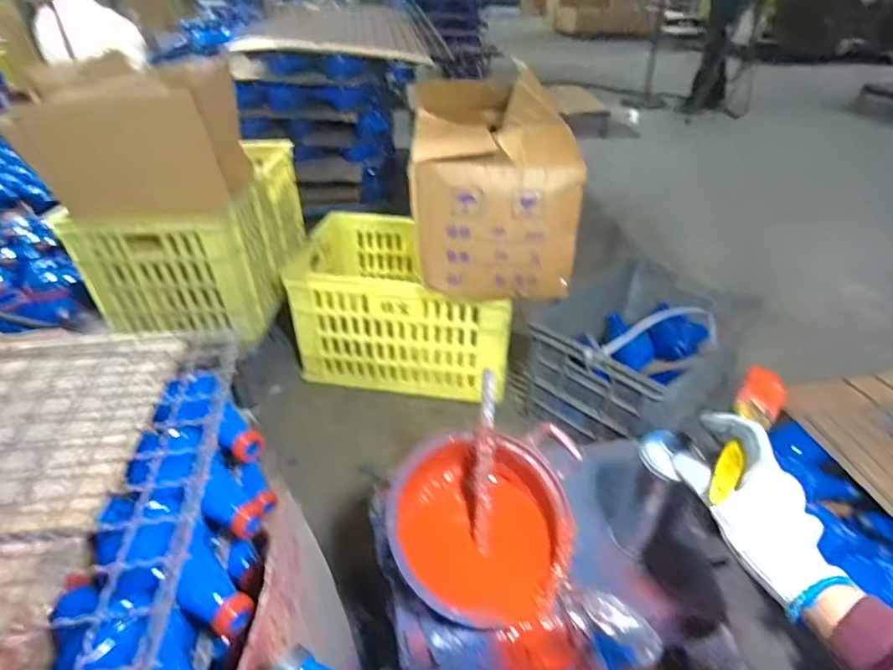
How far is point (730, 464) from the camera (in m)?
0.473
